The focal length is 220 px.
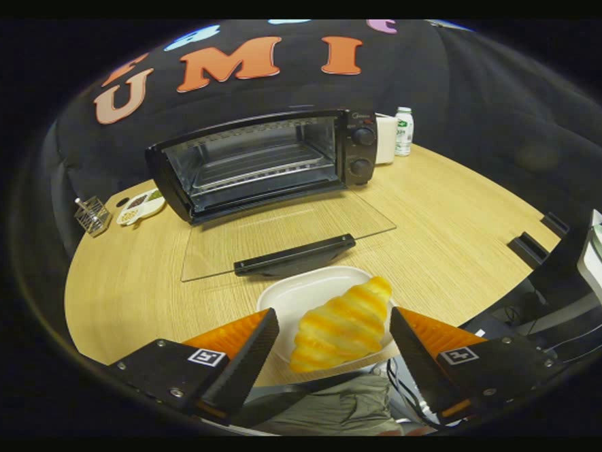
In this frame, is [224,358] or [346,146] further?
[346,146]

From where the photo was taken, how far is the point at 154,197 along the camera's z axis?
51.2 cm

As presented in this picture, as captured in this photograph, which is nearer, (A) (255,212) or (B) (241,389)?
(B) (241,389)

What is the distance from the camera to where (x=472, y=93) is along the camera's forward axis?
554mm

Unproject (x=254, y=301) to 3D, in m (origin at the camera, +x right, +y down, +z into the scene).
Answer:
(-0.057, 0.100, 0.242)

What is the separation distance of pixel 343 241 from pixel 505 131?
0.908 metres

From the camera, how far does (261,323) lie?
12.3cm

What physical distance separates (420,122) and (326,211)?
920 mm

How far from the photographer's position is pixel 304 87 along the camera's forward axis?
70.7 centimetres

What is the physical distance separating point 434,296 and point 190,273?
32.8cm

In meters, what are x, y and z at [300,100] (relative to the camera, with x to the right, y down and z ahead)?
(-0.024, -0.567, 0.745)

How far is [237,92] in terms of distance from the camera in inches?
26.08

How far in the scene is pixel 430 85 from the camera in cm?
72.0

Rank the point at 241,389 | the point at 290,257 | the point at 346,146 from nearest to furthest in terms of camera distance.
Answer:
1. the point at 241,389
2. the point at 290,257
3. the point at 346,146

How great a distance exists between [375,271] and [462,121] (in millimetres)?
987

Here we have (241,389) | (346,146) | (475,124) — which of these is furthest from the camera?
(475,124)

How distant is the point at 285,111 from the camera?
29.5 cm

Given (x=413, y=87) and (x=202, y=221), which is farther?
(x=413, y=87)

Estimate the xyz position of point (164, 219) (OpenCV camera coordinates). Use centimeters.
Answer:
(-31.1, -2.1, 43.5)

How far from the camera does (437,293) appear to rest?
21.2 centimetres

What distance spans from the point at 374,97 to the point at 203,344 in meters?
1.057

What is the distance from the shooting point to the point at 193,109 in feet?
2.163

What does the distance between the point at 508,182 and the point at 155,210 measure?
1.215 m
